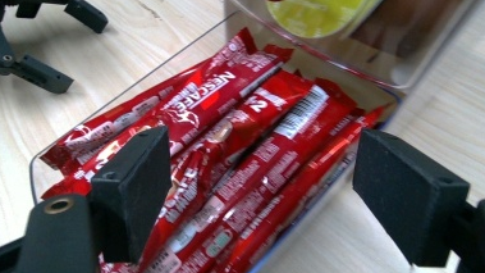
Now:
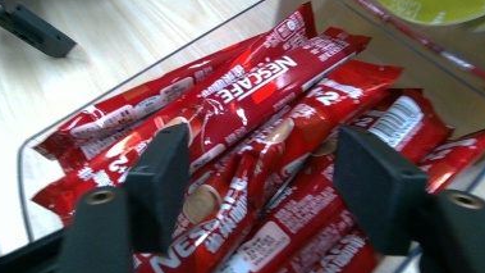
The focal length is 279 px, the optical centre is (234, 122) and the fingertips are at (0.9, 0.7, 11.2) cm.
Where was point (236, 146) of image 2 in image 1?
[193, 144]
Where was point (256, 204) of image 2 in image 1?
[206, 186]
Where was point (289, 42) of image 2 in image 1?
[233, 60]
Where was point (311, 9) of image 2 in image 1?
[249, 32]
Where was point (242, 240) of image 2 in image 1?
[194, 212]
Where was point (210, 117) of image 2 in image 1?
[168, 123]
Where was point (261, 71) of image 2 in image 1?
[208, 85]
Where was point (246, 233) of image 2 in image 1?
[197, 207]
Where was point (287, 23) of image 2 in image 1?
[229, 46]
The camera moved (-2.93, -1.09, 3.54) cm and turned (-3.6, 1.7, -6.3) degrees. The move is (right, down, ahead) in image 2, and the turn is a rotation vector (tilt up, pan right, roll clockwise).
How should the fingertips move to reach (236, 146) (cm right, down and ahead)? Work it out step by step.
In image 1: (193, 144)
Lens distortion: small
With the camera's turn undone = (193, 144) rotated by (3.6, -1.7, 6.3) degrees = (183, 121)
Shift in x = 183 - 236 = -53 px
Pixels from centre = 183 - 234 = -51 px
Depth = (focal length × move right - pixels from centre × move ahead) / shift = (279 × (-2.93) - (-51) × 3.54) / (-53) = (-817.47 - (-180.54)) / (-53) = -636.93 / (-53) = 12.0 cm
Right of the camera = (x - centre x) × depth / focal length = (236 - 234) × 12.0 / 279 = 0.1 cm
Down from the camera = (y - centre y) × depth / focal length = (146 - 122) × 12.0 / 279 = 1.0 cm
Offset = (right, down, depth) - fingertips = (0.1, 1.0, 12.0) - (0.9, 0.7, 11.2) = (-0.8, 0.3, 0.8) cm
Would closing now pinch that exact spot? maybe
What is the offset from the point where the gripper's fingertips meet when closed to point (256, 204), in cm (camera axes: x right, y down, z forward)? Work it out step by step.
In image 1: (206, 186)
Lens distortion: small
With the camera's turn undone = (206, 186) rotated by (3.6, -1.7, 6.3) degrees = (192, 164)
Shift in x = 192 - 256 = -64 px
Pixels from centre = 192 - 234 = -42 px
Depth = (focal length × move right - pixels from centre × move ahead) / shift = (279 × (-2.93) - (-42) × 3.54) / (-64) = (-817.47 - (-148.68)) / (-64) = -668.79 / (-64) = 10.4 cm
Right of the camera = (x - centre x) × depth / focal length = (256 - 234) × 10.4 / 279 = 0.8 cm
Down from the camera = (y - centre y) × depth / focal length = (204 - 122) × 10.4 / 279 = 3.1 cm
Offset = (right, down, depth) - fingertips = (0.8, 3.1, 10.4) - (0.9, 0.7, 11.2) = (-0.1, 2.4, -0.8) cm
Would closing now pinch that exact spot? no
